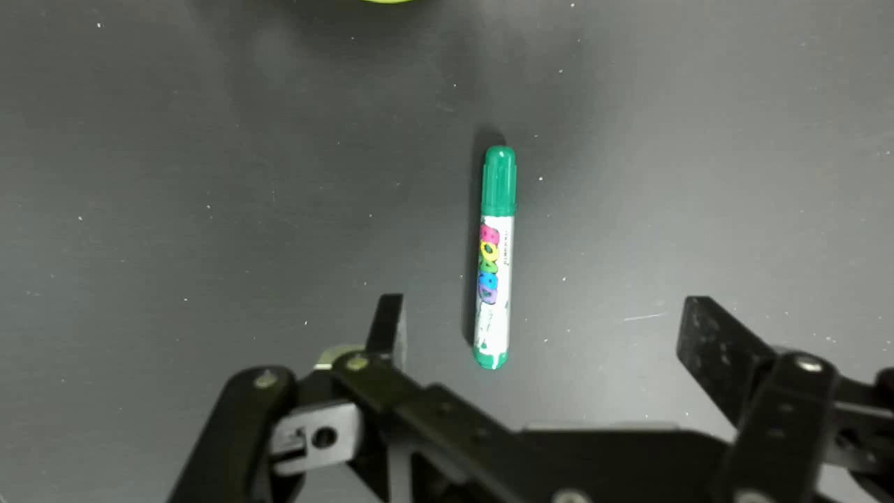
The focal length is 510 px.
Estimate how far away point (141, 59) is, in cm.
23.9
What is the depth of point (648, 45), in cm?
24.7
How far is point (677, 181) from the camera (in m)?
0.27
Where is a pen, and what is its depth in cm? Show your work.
Position in the image: (498, 184)
Opposite edges: (489, 369), (501, 146)
Apparent size = √((501 - 489)² + (369 - 146)²) = 223 px
True size ≈ 11.8 cm
Depth = focal length × true size / apparent size = 510 × 11.8 / 223 = 27.0 cm
